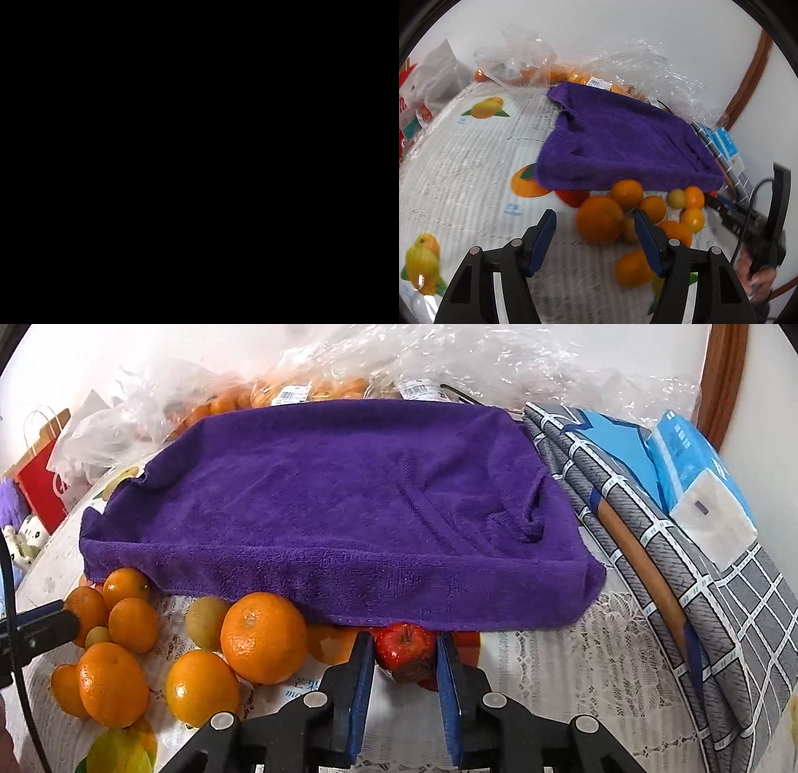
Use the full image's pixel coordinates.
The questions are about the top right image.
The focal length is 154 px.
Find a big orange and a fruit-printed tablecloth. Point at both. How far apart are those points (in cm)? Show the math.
Big orange: at (599, 219), depth: about 11.2 cm
Fruit-printed tablecloth: at (474, 155), depth: about 13.6 cm
Difference in the image plane: about 15.5 cm
Depth difference = 13.6 - 11.2 = 2.4 cm
Distance = sqrt(difference in the image plane^2 + depth difference^2) = sqrt(15.5^2 + 2.4^2) = 15.7 cm
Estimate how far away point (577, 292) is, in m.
0.092
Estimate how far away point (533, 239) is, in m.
0.073
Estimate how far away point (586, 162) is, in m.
0.133
